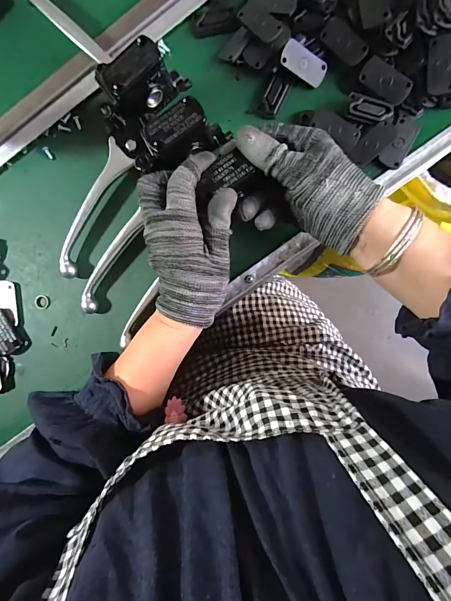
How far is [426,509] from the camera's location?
151 mm

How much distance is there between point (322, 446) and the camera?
196mm

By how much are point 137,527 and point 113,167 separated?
12.15 inches

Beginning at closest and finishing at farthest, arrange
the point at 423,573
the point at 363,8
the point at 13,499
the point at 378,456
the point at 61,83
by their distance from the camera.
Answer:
the point at 423,573 < the point at 378,456 < the point at 13,499 < the point at 363,8 < the point at 61,83

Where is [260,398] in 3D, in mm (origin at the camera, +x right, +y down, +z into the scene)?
(26, 72, 240)

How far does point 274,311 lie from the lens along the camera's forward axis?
18.68 inches

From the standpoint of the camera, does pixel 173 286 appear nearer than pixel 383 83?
Yes

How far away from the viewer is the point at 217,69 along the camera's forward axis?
0.338m

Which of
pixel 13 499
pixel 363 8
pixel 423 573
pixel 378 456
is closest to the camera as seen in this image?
pixel 423 573

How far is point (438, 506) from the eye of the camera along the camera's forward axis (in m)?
0.150

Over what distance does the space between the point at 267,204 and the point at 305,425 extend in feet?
0.628

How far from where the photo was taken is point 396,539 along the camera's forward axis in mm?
144

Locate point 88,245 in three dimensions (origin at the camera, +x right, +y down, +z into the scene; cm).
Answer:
(-14.9, -5.9, 35.6)

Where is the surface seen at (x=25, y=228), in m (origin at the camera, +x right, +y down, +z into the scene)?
(-0.223, -0.080, 0.365)

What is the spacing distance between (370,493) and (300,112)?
1.089ft

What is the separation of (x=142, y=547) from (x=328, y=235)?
9.87 inches

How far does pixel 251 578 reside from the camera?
5.96 inches

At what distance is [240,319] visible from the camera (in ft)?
1.527

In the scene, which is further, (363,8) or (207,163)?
(363,8)

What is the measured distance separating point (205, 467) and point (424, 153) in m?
0.345

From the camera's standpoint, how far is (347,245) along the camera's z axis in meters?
0.266

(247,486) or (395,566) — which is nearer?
(395,566)

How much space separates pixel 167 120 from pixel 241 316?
270 millimetres
